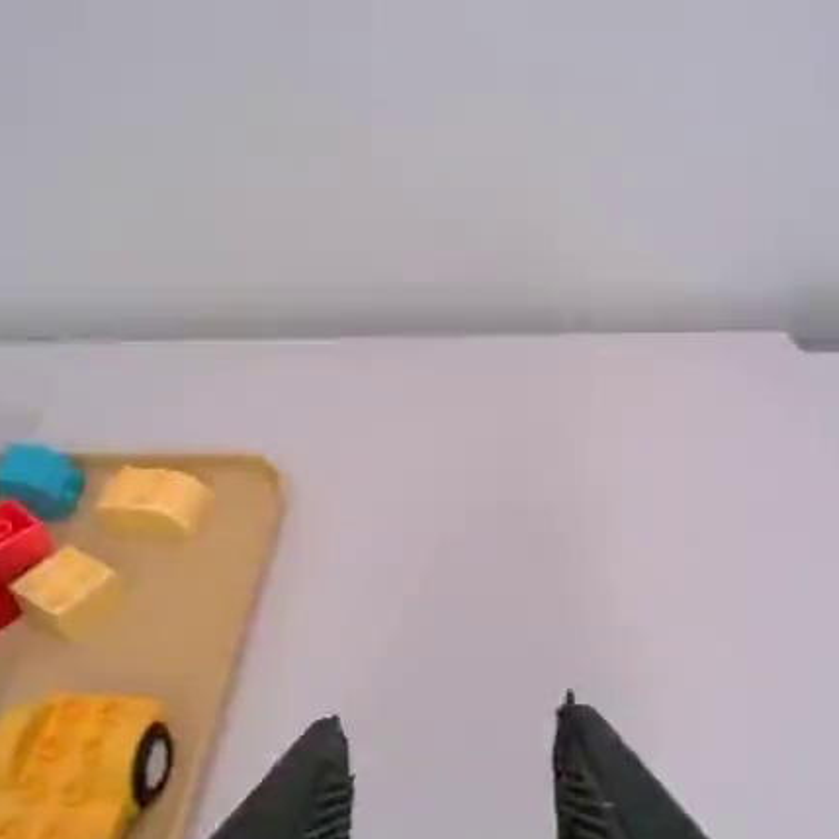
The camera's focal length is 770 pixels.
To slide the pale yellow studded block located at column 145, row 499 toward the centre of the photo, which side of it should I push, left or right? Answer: Left.
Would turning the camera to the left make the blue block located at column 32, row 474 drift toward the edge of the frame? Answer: No.
